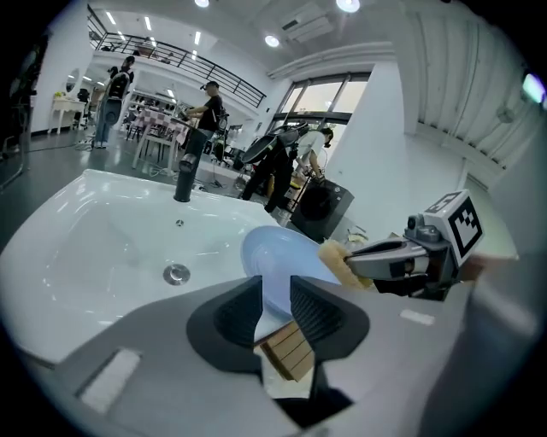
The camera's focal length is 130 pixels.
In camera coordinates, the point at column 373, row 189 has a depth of 181 centimetres.
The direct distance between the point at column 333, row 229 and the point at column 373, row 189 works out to 95 centimetres.
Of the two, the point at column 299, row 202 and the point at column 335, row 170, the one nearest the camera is the point at column 299, row 202.
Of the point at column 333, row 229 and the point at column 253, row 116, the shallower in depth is the point at column 333, row 229.
